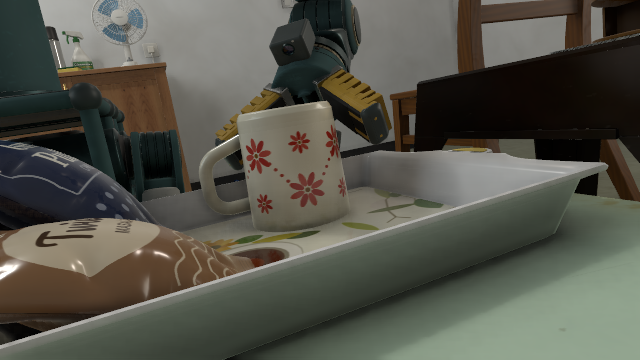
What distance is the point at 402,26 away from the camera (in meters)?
3.13

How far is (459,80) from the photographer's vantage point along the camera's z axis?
43.1cm

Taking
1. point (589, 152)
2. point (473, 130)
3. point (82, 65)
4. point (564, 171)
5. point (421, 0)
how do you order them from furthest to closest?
point (421, 0) > point (82, 65) > point (589, 152) > point (473, 130) > point (564, 171)

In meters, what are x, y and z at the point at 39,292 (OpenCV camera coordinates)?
(-0.087, 0.035, 0.123)

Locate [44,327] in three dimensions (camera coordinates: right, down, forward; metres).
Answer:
(-0.093, 0.050, 0.134)

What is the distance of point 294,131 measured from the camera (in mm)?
271

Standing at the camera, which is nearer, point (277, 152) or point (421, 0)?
point (277, 152)

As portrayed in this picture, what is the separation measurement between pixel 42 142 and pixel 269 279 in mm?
543

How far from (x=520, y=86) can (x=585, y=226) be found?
189 millimetres

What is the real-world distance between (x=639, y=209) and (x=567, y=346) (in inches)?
5.88

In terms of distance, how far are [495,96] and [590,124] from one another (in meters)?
0.10

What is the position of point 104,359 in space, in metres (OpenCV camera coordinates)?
(-0.067, 0.056, 0.123)

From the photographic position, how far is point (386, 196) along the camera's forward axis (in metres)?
0.34

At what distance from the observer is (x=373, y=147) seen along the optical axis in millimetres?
3122

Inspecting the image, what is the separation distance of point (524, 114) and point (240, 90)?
249.8cm

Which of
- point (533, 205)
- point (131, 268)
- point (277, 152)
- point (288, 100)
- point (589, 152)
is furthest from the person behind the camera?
point (589, 152)

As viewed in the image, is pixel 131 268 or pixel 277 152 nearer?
pixel 131 268

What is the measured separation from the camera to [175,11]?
2.48 meters

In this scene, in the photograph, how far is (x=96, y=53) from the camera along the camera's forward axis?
2.34 metres

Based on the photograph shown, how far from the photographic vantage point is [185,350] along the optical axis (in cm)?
13.4

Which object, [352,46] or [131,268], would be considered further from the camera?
[352,46]

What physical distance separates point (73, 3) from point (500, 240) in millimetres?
2768

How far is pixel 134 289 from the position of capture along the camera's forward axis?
13.7cm
